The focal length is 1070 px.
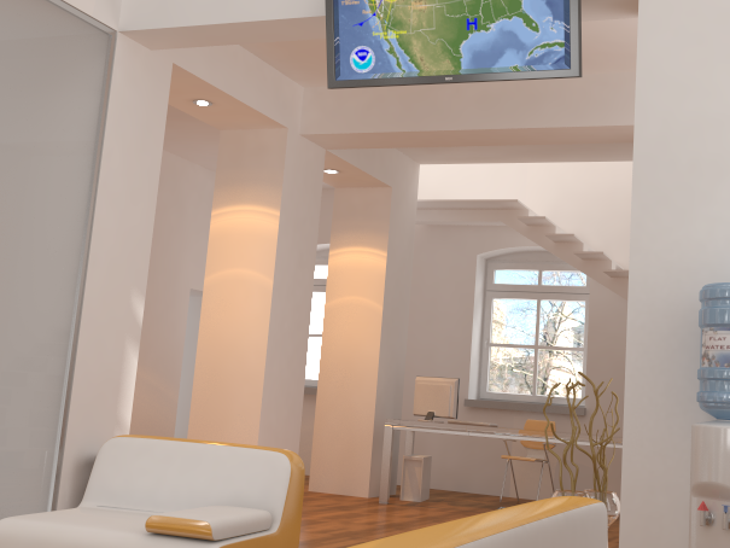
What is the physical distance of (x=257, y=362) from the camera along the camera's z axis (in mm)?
8361

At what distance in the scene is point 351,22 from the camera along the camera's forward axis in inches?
224

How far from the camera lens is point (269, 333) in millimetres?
8377

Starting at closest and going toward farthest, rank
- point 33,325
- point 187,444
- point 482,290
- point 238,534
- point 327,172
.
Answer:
point 238,534 → point 187,444 → point 33,325 → point 327,172 → point 482,290

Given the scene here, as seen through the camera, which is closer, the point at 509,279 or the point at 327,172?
the point at 327,172

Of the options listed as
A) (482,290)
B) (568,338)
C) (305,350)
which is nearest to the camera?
(305,350)

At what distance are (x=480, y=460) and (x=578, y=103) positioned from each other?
5179 mm

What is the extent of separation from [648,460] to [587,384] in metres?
6.63

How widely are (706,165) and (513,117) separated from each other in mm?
3132

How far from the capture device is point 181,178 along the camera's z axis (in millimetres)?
11897

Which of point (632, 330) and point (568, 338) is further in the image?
point (568, 338)

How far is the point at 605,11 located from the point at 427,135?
9.86 ft

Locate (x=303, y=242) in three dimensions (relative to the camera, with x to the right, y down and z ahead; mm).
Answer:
(-507, -267, 8856)

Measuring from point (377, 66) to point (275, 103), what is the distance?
2799mm

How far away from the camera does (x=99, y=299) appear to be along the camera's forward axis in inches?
254

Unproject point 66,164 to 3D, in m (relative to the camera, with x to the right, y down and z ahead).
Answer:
(-1.71, -0.63, 6.16)

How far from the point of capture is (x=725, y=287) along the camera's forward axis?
447 centimetres

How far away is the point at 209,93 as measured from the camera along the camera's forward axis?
7.73 m

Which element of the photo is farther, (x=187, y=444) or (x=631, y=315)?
(x=631, y=315)

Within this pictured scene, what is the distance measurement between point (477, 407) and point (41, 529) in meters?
8.26

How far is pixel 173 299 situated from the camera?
11.8m

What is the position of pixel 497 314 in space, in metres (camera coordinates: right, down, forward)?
(1.75, 0.53, 14.14)

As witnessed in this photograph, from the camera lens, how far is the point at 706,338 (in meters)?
4.54
